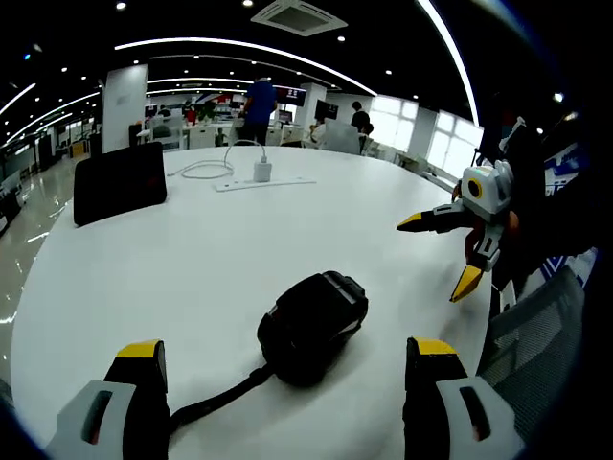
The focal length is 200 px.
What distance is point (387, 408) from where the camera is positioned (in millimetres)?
124

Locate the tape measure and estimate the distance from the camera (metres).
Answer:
[312, 325], 0.116 metres

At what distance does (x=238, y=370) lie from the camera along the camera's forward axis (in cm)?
14.4

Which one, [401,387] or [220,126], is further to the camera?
[220,126]

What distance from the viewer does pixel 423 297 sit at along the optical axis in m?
0.25

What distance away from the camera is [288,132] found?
12.140 ft

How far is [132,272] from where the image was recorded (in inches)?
7.79

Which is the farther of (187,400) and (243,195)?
(243,195)

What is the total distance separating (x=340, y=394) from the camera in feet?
0.45

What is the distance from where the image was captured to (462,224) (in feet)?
0.76

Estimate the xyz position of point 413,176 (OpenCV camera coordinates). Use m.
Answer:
(0.919, -0.526, 1.351)

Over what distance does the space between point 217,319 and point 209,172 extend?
19.71 inches

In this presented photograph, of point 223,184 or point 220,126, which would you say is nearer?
point 223,184

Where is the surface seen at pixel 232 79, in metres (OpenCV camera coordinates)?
(-1.893, -4.876, 4.358)

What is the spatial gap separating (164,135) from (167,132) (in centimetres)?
5.6

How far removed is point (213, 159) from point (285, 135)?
11.688 ft

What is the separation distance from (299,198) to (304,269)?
0.24m

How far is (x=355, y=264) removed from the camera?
0.29 m
